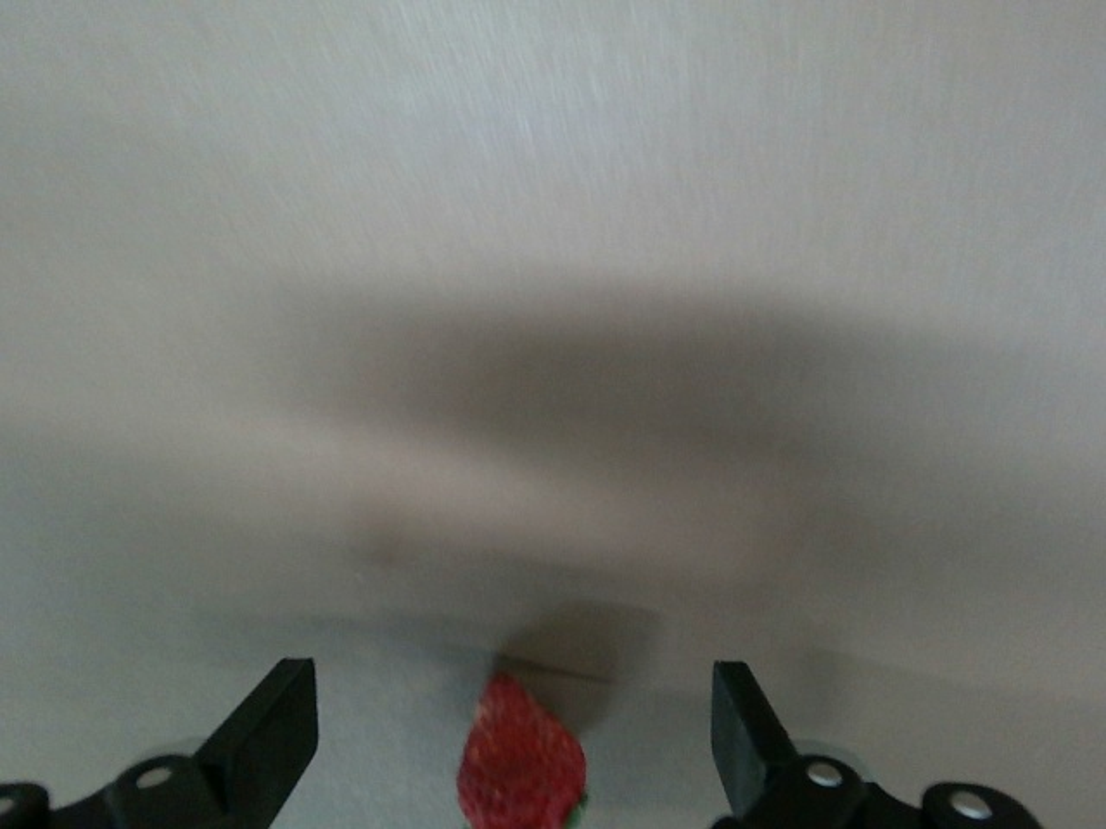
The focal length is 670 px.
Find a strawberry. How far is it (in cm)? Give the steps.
Position in the image: (521, 778)
Endpoints: (464, 751), (581, 751)
Apparent size = 581 − 464 = 117 px
Physical size ≈ 2.7 cm
Distance = focal length × physical size ÷ apparent size = 670 × 2.7 ÷ 117 = 15.5 cm
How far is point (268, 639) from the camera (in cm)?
16.7
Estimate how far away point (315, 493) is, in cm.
15.4
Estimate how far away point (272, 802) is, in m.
0.128
